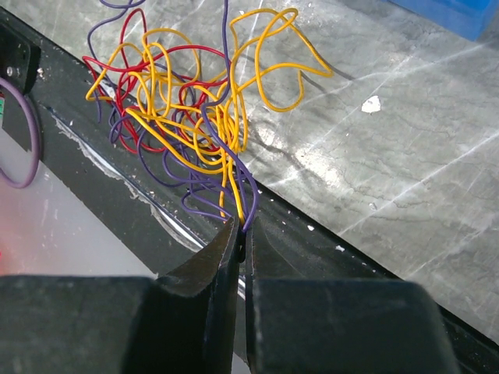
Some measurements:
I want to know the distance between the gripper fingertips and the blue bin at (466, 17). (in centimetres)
11.7 centimetres

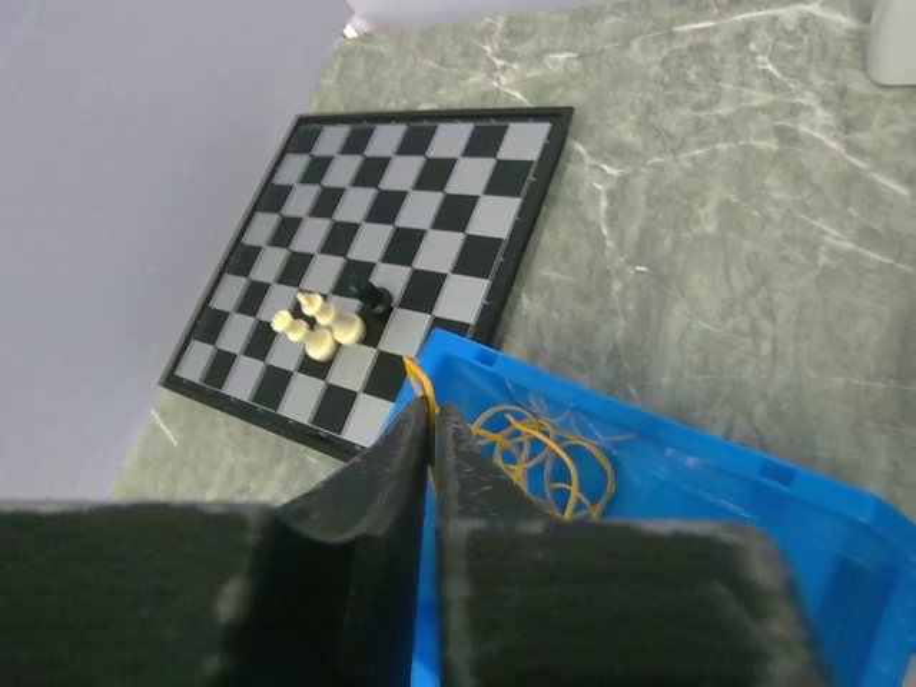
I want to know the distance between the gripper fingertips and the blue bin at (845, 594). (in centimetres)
25.2 centimetres

